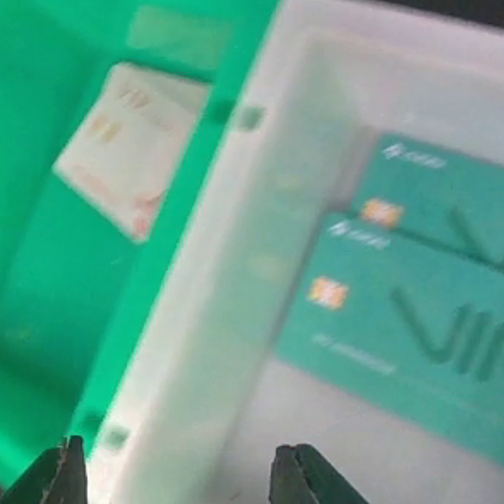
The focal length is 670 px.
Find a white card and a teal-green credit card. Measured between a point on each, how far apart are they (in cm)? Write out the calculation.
White card: at (122, 156), depth ~ 27.5 cm
Teal-green credit card: at (480, 354), depth ~ 20.3 cm
Difference in the image plane ~ 13.2 cm
Depth difference = 27.5 - 20.3 = 7.2 cm
Distance = sqrt(difference in the image plane**2 + depth difference**2) = sqrt(13.2**2 + 7.2**2) = 15.0 cm
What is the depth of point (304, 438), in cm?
22.5
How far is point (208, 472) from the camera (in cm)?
22.9
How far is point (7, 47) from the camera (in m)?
0.242
